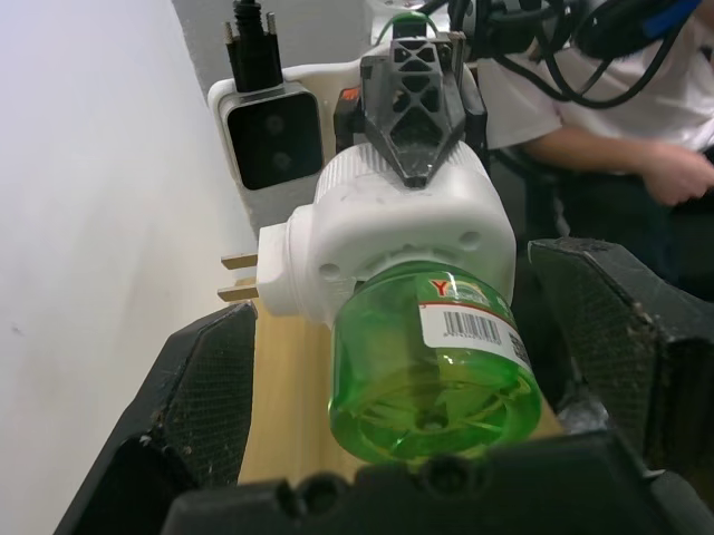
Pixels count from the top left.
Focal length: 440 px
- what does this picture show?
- a robot gripper's dark fingers are around a clear green bottle attached to a white plastic device with two metal prongs, with someone in a white shirt behind it.
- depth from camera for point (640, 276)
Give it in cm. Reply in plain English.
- In camera coordinates, point (640, 276) has a depth of 7.4 cm.
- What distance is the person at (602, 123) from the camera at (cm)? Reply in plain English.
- The camera sees the person at (602, 123) at a depth of 83.5 cm.
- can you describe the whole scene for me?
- a white plastic device with metal prongs and a green container of liquid sits between two black gripper fingers, over a light wood-coloured surface. behind it there's a black mechanical part, a device with a dark glossy panel and a black connector plugged in, and some cables. a white wall is on the left, and a person in a white top is partly visible on the right.
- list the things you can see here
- green bottle, white plug-in device, black gripper fingers, cables, person, white wall
